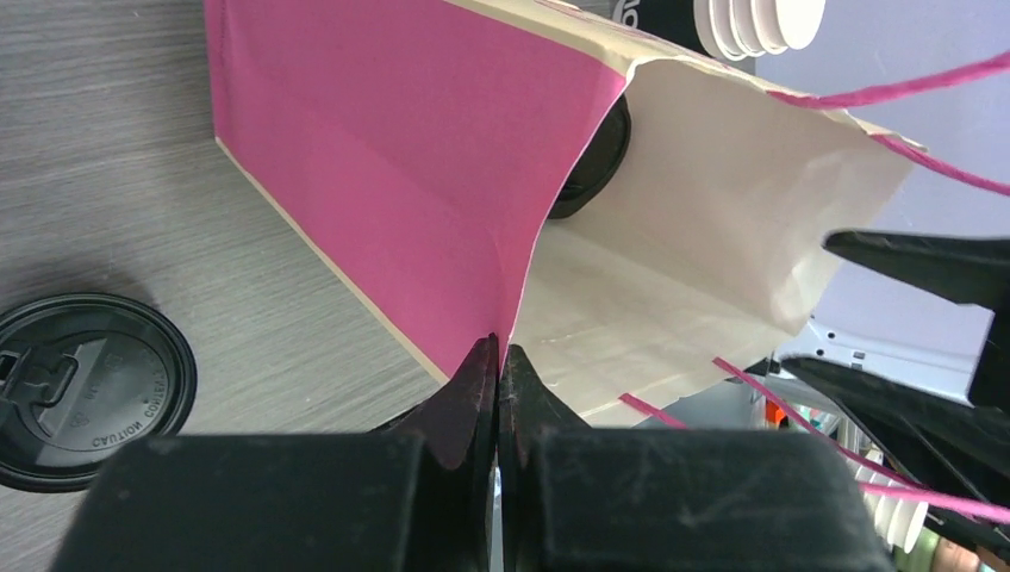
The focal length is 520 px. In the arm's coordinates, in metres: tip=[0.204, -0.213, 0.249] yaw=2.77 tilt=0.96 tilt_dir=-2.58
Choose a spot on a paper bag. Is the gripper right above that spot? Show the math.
Paper bag: at (409, 112)
Going straight down, the gripper lands at: (259, 272)
Offset right in the picture: about -0.010 m (measured in the arm's xy plane; from this camera angle, the point appears right of the landing spot)
Offset up in the picture: about 0.070 m
Picture right, in the arm's axes = (cos(yaw), sin(yaw)) = (cos(2.77), sin(2.77)) = (-0.932, 0.363)
Picture up, in the arm's axes = (-sin(yaw), cos(yaw)) = (-0.363, -0.932)
Move = offset right * picture right + offset up * picture up = -0.010 * (-0.932, 0.363) + 0.070 * (-0.363, -0.932) = (-0.016, -0.069) m
New position = tip + move = (0.204, -0.213) + (-0.016, -0.069) = (0.188, -0.282) m
Distance to move = sqrt((-0.016)^2 + (-0.069)^2) = 0.071 m
Lined up (within 0.02 m)? 0.071 >= 0.02, so no
